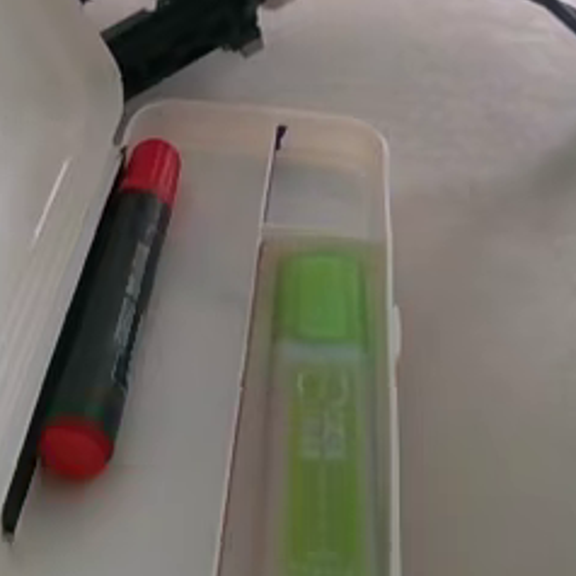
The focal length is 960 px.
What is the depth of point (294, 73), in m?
0.38
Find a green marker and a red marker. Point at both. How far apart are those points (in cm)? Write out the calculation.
Green marker: at (323, 567), depth: about 21.2 cm
Red marker: at (90, 386), depth: about 23.9 cm
Gap in the image plane: about 6.6 cm
Depth gap = 23.9 - 21.2 = 2.7 cm
Total distance = sqrt(gap in the image plane^2 + depth gap^2) = sqrt(6.6^2 + 2.7^2) = 7.1 cm
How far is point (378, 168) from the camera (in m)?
0.33
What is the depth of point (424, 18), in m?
0.43
